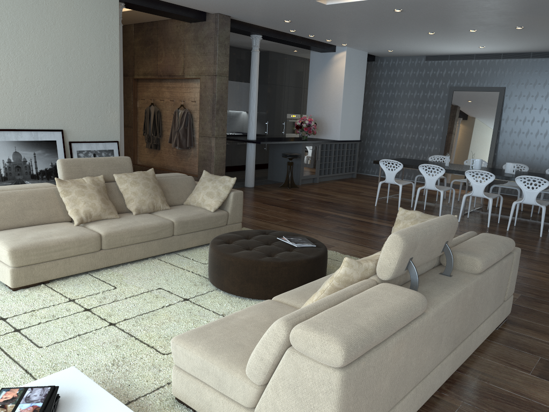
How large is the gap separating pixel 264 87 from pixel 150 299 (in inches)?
366

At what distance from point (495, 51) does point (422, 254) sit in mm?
8991

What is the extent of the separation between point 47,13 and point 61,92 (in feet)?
2.97

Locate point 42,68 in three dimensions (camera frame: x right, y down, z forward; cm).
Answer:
(-278, -164, 568)

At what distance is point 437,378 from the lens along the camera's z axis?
2.57 metres

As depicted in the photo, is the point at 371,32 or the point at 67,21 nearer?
the point at 67,21

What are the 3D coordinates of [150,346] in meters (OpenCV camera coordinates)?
(-0.78, 0.88, 2.99)

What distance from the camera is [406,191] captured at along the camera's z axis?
1004 cm

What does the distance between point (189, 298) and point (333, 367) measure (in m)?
2.19

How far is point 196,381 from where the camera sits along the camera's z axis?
2299 mm

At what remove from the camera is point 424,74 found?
37.1 ft

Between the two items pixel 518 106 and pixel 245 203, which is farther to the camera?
pixel 518 106

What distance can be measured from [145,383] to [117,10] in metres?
5.31

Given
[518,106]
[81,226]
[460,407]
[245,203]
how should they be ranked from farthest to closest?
[518,106] > [245,203] > [81,226] > [460,407]

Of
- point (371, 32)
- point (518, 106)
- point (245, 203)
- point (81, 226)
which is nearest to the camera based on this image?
point (81, 226)

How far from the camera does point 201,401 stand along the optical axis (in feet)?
7.48

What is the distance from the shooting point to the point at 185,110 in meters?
8.41

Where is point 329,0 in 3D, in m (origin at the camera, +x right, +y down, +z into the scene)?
(0.76, -2.84, 6.57)

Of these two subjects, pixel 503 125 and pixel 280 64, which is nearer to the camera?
pixel 503 125

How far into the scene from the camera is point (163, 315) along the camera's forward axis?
3.44 meters

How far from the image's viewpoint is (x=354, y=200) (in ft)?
28.3

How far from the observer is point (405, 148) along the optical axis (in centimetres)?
1183

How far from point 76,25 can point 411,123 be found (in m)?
8.18
